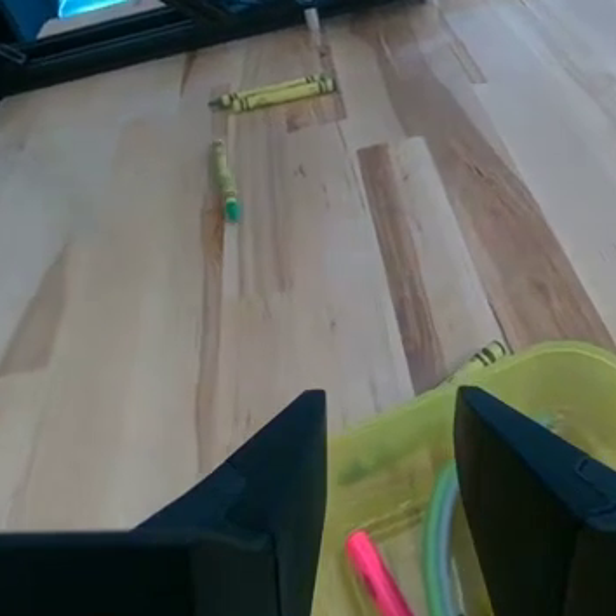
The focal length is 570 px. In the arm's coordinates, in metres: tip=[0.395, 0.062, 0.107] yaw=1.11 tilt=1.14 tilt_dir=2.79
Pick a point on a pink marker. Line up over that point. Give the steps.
Pink marker: at (364, 555)
Going straight down, the gripper lands at: (440, 591)
Offset right in the image ≈ -0.024 m
Offset up in the image ≈ 0.012 m
Image right, in the arm's axes = (cos(yaw), sin(yaw)) = (cos(1.11), sin(1.11)) = (0.445, 0.896)
Image up, in the arm's axes = (-sin(yaw), cos(yaw)) = (-0.896, 0.445)
Move = offset right · image right + offset up · image up = -0.024 · (0.445, 0.896) + 0.012 · (-0.896, 0.445) = (-0.021, -0.016) m
Target = tip + move = (0.395, 0.062) + (-0.021, -0.016) = (0.374, 0.046) m
Length of the move = √((-0.021)² + (-0.016)²) = 0.026 m
Lined up already (within 0.02 m)? 0.026 ≥ 0.02, so no
